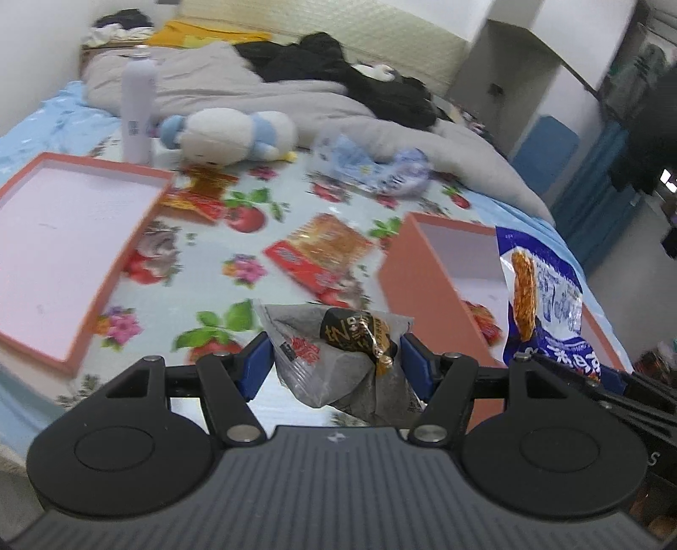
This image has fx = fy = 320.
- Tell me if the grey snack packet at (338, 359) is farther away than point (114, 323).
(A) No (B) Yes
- A
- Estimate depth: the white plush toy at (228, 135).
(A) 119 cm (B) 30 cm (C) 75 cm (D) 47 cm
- D
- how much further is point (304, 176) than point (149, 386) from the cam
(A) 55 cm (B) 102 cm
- A
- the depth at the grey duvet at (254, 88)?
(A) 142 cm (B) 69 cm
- B
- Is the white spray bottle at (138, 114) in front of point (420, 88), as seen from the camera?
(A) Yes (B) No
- A
